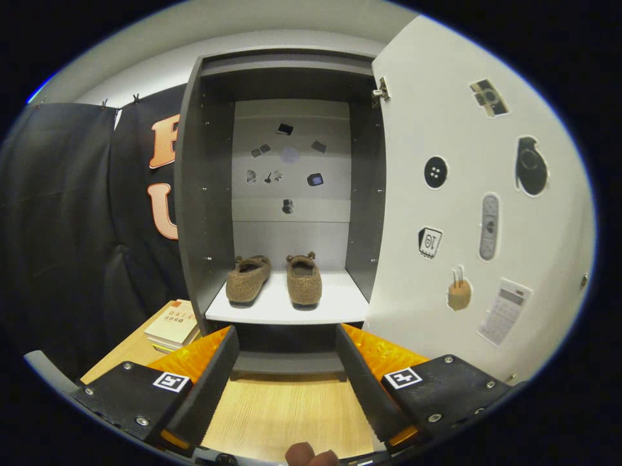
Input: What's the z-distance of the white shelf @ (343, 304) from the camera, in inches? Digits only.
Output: 17.0
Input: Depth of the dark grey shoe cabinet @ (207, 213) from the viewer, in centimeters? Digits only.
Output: 40.5
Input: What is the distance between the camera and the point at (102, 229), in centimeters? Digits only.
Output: 65.3
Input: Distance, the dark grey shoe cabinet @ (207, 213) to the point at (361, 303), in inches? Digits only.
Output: 15.7
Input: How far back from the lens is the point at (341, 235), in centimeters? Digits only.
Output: 61.9
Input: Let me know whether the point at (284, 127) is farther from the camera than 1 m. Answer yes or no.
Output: no
